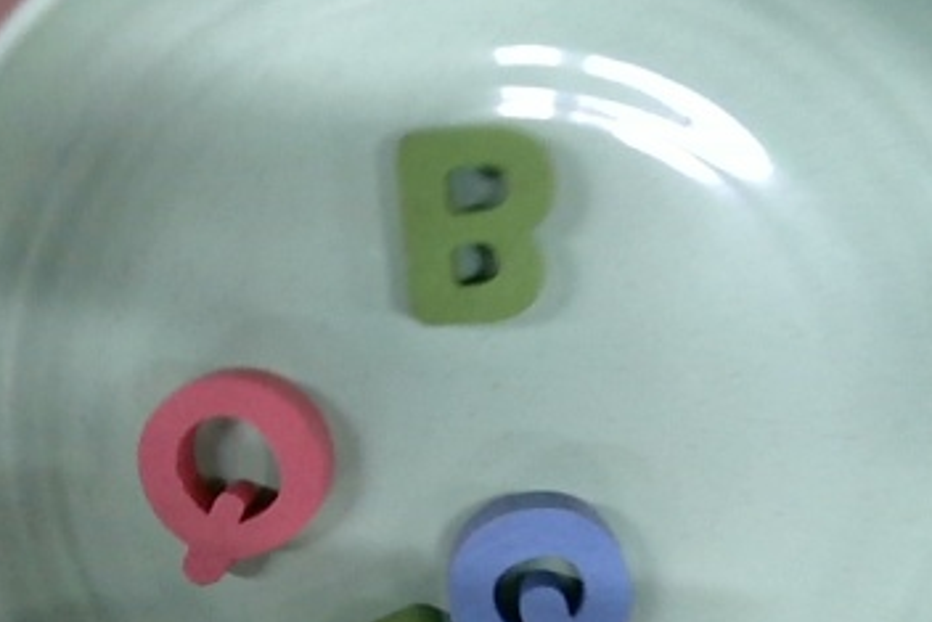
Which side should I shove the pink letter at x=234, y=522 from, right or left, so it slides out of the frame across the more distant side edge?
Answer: left
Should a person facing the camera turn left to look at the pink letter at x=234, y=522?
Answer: no
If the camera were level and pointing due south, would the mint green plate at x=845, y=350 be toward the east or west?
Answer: west
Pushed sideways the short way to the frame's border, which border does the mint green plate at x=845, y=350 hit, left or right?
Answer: right
